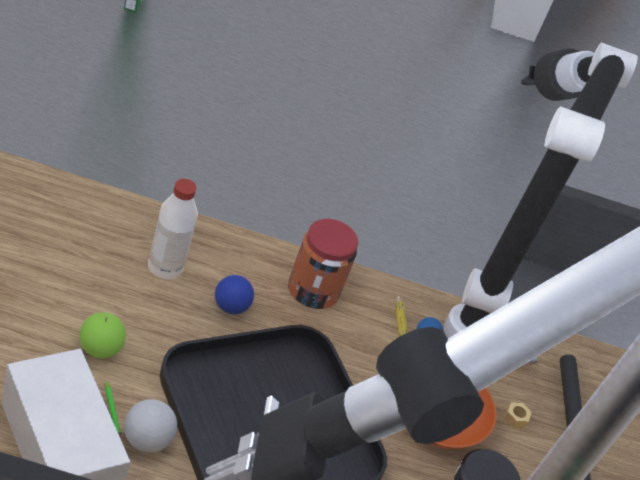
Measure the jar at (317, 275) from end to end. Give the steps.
Actual size ≈ 13.3 cm
Edge pixels: (306, 305), (339, 221)
Size in the image = sqrt((339 - 306)^2 + (305 - 221)^2) = 90 px
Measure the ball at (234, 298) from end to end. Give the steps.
Actual size ≈ 5.5 cm
Edge pixels: (234, 275), (234, 314)
Size in the image = 314 - 275 = 39 px
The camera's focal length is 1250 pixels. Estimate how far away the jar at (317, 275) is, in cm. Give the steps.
Distance from the camera = focal length * actual size / size in the image = 1250 * 13.3 / 90 = 184.7 cm
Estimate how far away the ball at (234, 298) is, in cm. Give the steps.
Distance from the camera = focal length * actual size / size in the image = 1250 * 5.5 / 39 = 176.3 cm
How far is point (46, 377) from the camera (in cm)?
153.0
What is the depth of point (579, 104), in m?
1.641
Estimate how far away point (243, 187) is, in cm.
323.2
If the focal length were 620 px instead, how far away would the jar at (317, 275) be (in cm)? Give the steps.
Distance from the camera = focal length * actual size / size in the image = 620 * 13.3 / 90 = 91.6 cm
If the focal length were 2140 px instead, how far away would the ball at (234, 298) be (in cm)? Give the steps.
Distance from the camera = focal length * actual size / size in the image = 2140 * 5.5 / 39 = 301.8 cm
